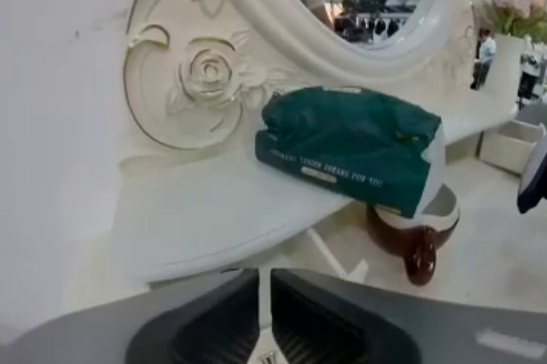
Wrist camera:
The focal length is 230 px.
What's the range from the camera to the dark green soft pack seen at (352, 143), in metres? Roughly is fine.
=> I'd say 0.17 metres.
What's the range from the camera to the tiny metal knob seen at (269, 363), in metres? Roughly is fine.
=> I'd say 0.13 metres.
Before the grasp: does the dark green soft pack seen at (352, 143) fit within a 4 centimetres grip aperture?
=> No.
